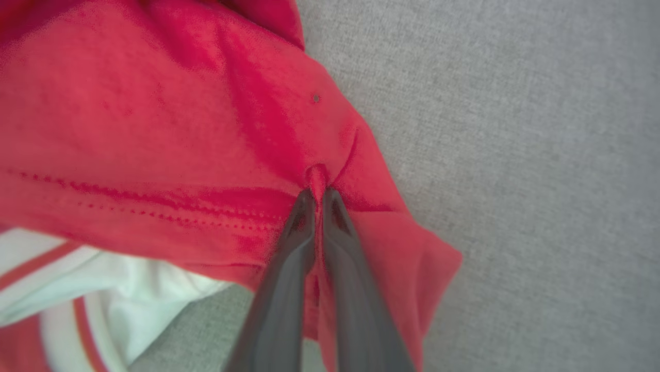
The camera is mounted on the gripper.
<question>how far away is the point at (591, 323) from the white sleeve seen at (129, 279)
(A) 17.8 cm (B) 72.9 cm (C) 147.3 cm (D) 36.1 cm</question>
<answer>A</answer>
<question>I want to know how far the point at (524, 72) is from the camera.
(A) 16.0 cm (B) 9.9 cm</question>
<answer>B</answer>
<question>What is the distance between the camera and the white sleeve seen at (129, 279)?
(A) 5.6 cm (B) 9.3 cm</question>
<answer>B</answer>
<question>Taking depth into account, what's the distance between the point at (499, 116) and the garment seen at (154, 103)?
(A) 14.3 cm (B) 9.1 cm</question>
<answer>A</answer>
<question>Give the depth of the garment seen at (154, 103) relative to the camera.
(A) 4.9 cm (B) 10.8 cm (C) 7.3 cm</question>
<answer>B</answer>
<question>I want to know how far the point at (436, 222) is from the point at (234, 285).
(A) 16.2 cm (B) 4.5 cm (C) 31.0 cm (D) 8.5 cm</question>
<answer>D</answer>
